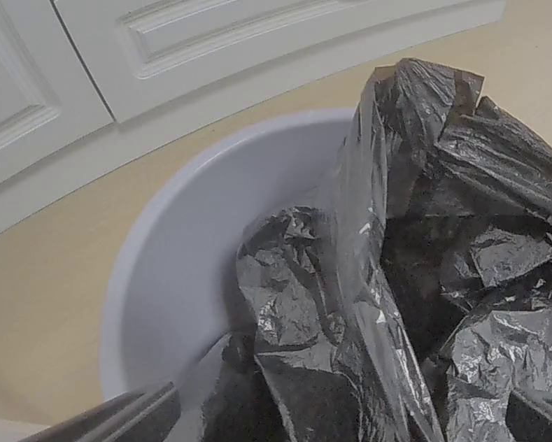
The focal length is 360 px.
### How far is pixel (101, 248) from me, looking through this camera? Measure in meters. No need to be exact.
0.47 m

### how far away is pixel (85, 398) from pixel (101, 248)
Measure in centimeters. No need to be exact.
19 cm

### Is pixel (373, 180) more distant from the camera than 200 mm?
No

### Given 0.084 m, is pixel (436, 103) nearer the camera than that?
No

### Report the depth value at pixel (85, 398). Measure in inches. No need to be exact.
15 in

